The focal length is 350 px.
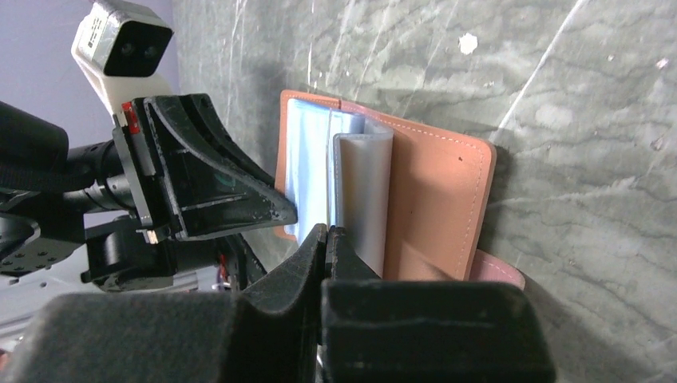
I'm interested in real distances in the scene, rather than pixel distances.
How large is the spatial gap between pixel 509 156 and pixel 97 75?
0.24 metres

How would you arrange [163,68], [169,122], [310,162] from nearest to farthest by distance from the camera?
1. [310,162]
2. [169,122]
3. [163,68]

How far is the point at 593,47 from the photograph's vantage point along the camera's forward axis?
3.52 inches

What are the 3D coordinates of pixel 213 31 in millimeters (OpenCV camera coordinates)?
(-148, -179, 389)

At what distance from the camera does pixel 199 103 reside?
0.26 meters

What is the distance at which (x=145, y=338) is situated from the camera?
0.03 metres

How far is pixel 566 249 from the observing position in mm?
103

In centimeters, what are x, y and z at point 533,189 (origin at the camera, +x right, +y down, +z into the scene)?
(5.9, 0.0, 10.9)

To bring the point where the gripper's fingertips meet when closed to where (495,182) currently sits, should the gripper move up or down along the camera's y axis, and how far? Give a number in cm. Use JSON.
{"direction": "up", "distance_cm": 2.1}

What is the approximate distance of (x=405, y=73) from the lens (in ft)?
0.48

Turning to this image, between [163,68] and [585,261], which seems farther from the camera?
[163,68]

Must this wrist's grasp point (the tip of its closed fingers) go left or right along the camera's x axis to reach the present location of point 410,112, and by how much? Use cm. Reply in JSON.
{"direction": "right", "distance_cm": 3.4}

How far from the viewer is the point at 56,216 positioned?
0.28 meters

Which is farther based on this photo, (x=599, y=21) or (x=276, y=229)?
(x=276, y=229)

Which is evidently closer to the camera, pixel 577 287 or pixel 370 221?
pixel 577 287

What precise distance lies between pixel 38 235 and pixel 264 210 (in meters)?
0.18

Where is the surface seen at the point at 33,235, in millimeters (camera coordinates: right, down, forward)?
(-240, 35, 264)

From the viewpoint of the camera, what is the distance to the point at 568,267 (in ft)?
0.34

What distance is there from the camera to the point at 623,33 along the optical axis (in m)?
0.08

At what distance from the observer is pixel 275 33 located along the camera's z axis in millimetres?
251

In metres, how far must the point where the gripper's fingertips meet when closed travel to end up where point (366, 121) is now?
0.05

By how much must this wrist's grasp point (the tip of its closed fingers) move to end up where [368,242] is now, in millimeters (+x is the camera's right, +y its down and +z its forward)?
(16, 5, 7)

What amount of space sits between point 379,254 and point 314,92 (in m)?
0.11

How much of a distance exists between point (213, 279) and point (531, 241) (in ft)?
1.46

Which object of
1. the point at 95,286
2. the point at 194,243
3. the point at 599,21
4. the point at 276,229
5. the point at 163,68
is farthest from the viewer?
the point at 163,68

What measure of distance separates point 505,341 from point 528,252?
0.09 meters
